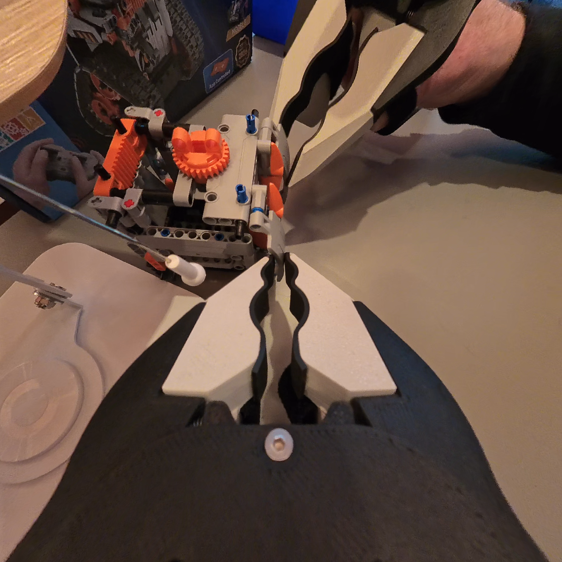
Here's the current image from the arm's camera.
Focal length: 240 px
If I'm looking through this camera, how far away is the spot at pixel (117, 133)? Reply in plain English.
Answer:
It's roughly 13.6 cm from the lens.
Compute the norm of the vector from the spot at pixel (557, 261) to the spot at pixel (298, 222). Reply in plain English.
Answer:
It comes to 25.3 cm.
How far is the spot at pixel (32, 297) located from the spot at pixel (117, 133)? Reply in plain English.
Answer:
About 15.4 cm apart.
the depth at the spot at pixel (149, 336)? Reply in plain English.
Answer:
It's roughly 18.5 cm from the lens.
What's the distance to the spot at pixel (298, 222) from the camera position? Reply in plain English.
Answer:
It's about 23.1 cm away.
